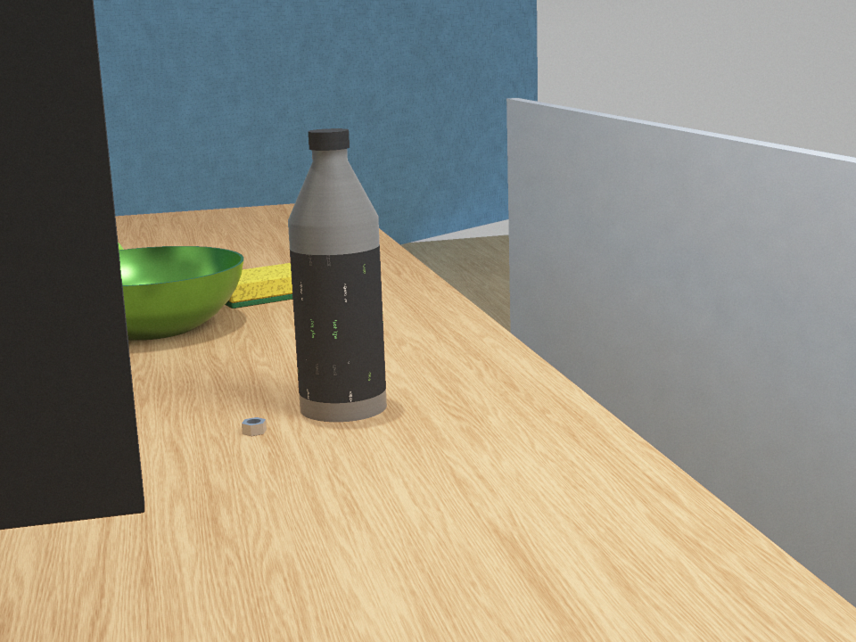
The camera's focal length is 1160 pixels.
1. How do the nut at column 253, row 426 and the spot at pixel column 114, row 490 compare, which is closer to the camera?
spot at pixel column 114, row 490
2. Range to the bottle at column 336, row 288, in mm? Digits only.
847
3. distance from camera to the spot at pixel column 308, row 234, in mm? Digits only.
841
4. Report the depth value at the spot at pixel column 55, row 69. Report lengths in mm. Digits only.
473
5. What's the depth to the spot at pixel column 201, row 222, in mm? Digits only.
1786
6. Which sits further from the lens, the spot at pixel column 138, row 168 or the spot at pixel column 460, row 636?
spot at pixel column 138, row 168
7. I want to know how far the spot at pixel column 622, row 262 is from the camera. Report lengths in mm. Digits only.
1572
